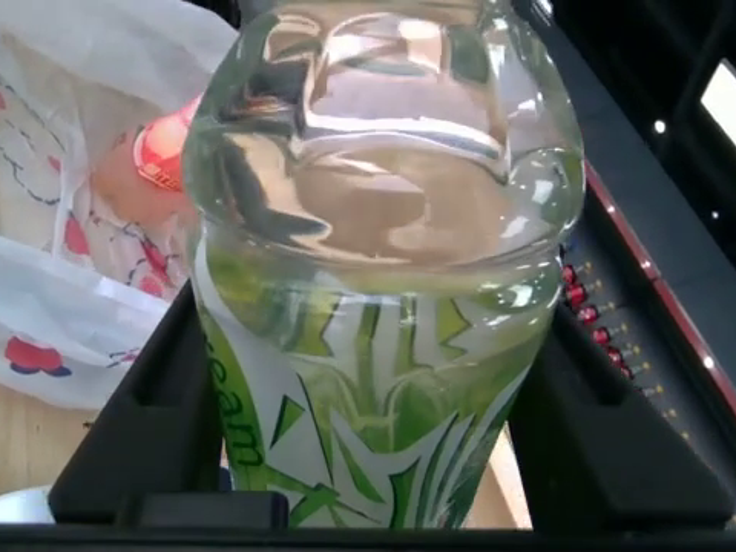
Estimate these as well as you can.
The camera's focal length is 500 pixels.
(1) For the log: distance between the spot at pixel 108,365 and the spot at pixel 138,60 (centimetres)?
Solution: Straight line: 24.6 cm.
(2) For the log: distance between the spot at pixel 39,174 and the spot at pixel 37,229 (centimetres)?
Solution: Straight line: 4.4 cm.
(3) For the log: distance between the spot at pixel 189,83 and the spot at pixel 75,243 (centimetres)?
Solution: Straight line: 17.9 cm.
